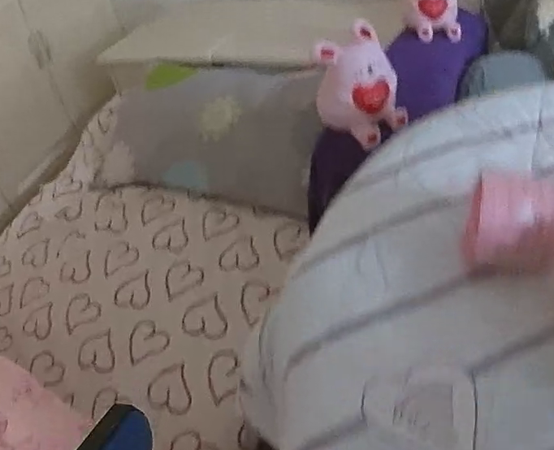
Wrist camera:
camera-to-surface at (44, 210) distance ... 125.2 centimetres
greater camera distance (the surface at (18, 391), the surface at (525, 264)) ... The surface at (18, 391)
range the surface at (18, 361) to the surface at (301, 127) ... 75.4 centimetres
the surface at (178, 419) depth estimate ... 74.9 centimetres
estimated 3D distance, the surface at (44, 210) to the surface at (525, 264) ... 125.0 centimetres
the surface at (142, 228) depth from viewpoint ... 109.7 centimetres
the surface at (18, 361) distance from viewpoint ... 91.1 centimetres
